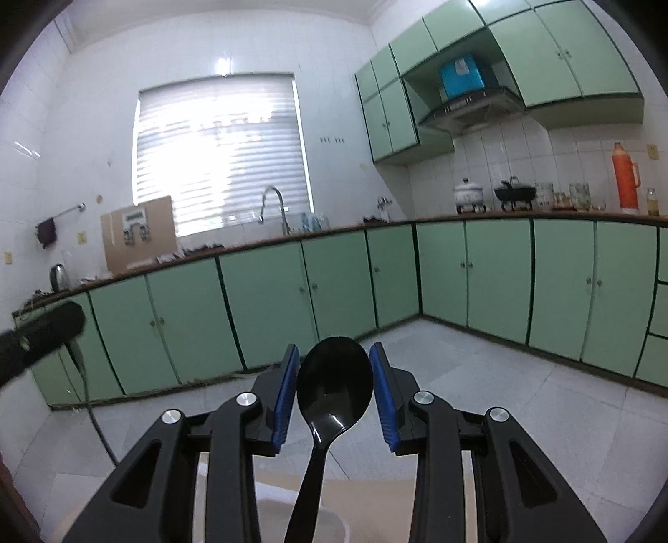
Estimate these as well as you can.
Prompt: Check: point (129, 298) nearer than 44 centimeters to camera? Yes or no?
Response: no

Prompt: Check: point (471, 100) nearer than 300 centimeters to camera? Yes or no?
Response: yes

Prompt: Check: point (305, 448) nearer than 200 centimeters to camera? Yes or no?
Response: yes

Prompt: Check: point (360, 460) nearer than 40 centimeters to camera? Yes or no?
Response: no

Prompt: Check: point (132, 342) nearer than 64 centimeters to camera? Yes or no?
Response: no

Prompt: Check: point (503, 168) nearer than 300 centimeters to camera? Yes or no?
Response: yes

